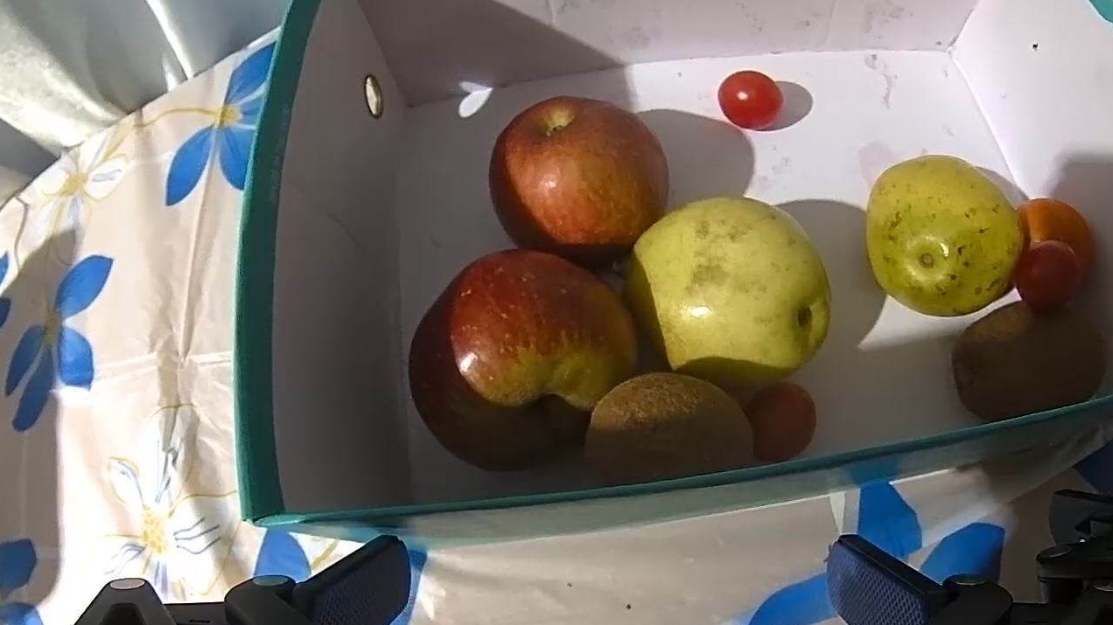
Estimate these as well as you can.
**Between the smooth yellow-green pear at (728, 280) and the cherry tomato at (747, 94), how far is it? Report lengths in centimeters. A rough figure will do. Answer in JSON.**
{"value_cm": 11}

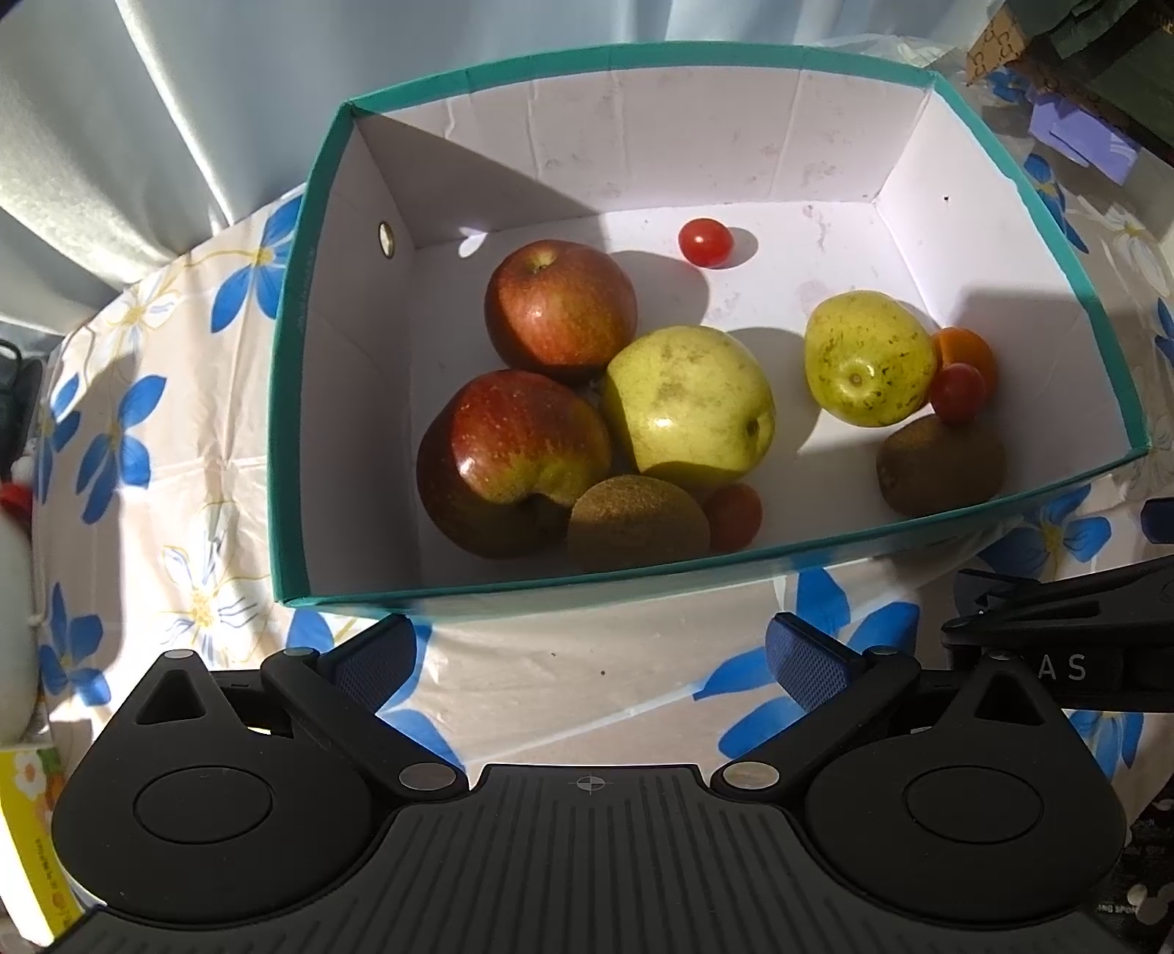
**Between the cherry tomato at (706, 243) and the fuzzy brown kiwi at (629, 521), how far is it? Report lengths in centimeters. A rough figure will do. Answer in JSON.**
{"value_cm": 16}

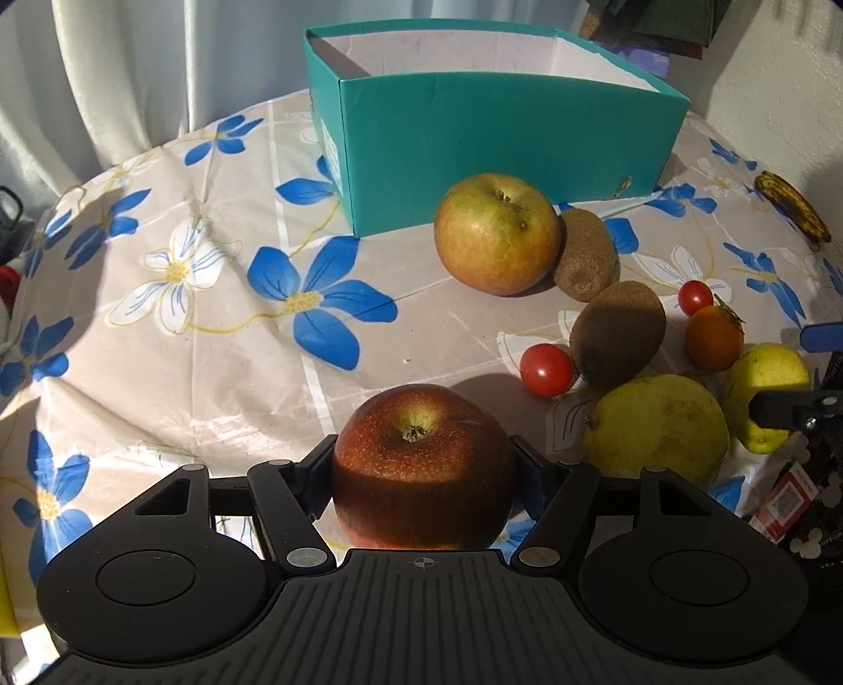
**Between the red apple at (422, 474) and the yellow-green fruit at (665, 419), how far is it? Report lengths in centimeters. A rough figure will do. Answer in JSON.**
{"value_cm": 10}

